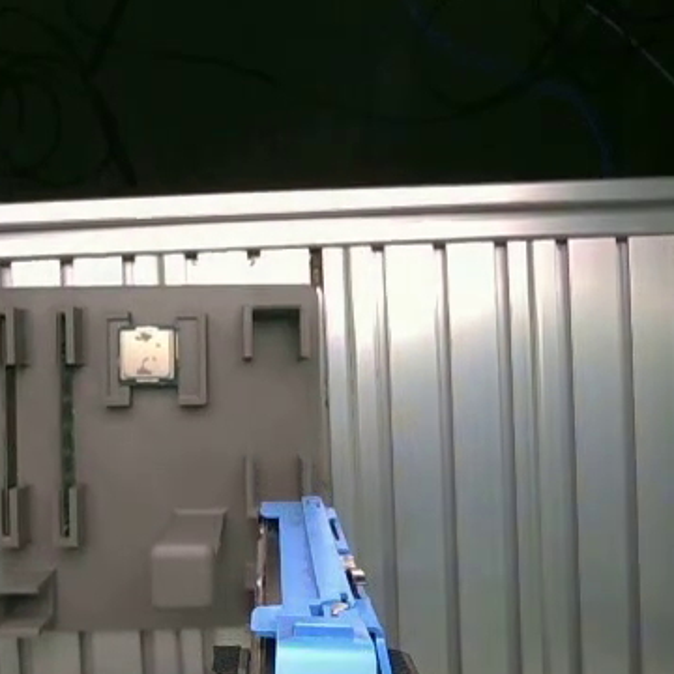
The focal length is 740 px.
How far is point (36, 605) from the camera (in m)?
0.45
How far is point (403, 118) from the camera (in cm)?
130.2
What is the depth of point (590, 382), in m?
0.48
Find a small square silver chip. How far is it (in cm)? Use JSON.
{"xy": [145, 347], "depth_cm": 45.3}
